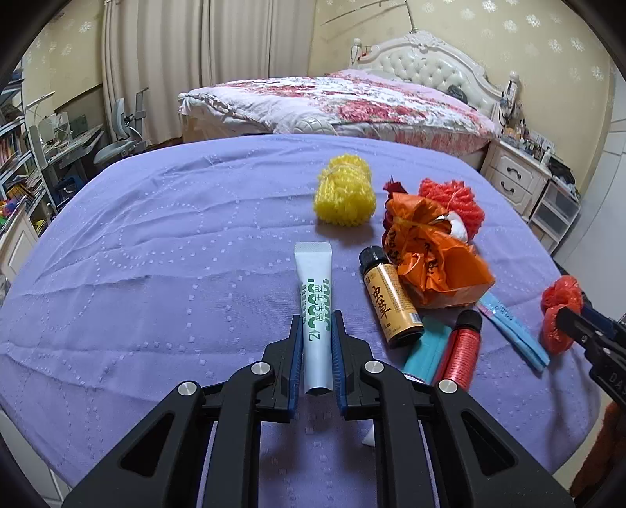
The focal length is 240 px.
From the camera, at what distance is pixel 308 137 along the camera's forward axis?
0.371 meters

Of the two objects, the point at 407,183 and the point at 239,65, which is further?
the point at 239,65

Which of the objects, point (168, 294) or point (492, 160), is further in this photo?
point (492, 160)

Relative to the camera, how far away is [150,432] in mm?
41

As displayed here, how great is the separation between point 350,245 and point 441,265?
7.9 centimetres

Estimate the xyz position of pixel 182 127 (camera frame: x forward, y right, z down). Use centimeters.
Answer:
(157.1, -114.6, -115.9)

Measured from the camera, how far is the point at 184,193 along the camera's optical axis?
0.792 feet

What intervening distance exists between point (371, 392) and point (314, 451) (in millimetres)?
64

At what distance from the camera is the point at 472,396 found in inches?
4.36

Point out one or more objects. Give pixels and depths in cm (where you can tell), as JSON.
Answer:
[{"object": "red bottle", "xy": [462, 348], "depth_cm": 11.6}, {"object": "gold bottle", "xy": [391, 301], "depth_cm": 13.8}, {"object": "purple table", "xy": [157, 274], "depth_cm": 16.0}, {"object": "white tube", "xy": [315, 313], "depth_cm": 12.0}, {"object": "desk", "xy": [72, 147]}, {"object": "yellow foam net", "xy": [344, 192]}]

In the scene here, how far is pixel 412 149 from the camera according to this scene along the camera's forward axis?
385mm

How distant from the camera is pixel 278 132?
50.2 cm

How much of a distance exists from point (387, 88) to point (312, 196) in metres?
1.880

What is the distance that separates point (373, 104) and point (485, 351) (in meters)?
0.792

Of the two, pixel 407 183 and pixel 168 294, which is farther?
pixel 407 183

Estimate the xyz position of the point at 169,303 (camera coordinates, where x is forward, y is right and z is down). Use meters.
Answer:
(0.145, -0.103, 0.028)

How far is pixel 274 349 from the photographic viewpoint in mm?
89

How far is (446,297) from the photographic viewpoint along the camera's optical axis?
13.5 centimetres
